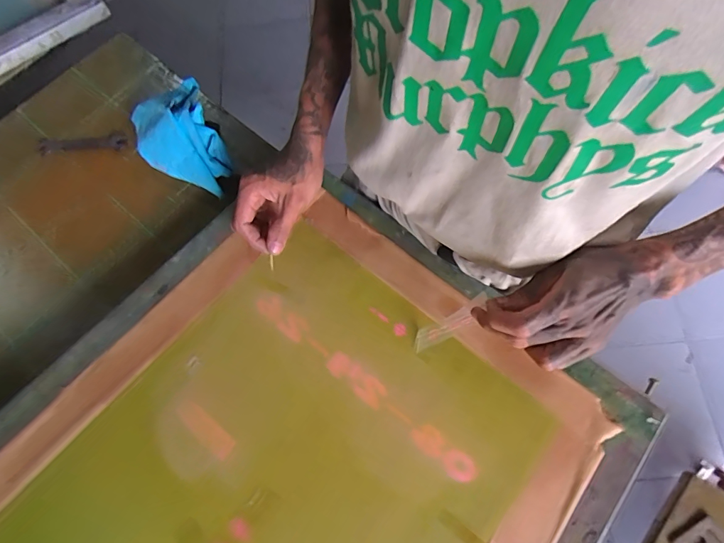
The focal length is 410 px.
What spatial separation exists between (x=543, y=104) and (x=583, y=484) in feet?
1.18

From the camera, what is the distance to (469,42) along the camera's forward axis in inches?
8.68

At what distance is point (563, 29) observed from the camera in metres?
0.19

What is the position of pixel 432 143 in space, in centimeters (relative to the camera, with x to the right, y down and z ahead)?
(5.2, -9.3, 30.1)

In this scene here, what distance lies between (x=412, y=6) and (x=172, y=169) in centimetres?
42.2

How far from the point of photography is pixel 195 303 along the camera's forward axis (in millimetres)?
463

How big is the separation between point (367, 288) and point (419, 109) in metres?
0.24

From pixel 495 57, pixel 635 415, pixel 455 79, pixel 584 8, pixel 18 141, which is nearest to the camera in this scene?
pixel 584 8

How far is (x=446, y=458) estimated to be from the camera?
398 mm

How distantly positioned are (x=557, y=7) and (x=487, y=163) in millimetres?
116

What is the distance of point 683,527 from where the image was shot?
0.41m

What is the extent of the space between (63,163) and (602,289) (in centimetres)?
63.3

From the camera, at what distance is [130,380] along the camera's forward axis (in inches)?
16.92

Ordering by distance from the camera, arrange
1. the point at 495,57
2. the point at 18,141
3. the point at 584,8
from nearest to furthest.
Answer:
the point at 584,8 < the point at 495,57 < the point at 18,141

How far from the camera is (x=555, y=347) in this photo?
0.36 m

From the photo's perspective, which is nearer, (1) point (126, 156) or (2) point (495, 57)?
(2) point (495, 57)

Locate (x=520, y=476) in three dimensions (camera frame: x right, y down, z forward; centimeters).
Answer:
(14.9, 19.2, 38.8)

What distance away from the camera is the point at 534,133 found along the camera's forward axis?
246mm

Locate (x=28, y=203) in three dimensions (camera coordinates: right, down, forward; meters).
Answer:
(-0.398, -0.081, 0.495)

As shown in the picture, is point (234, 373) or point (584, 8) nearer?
point (584, 8)

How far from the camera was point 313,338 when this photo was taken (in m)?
0.44

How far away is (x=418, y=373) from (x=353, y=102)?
0.941 feet
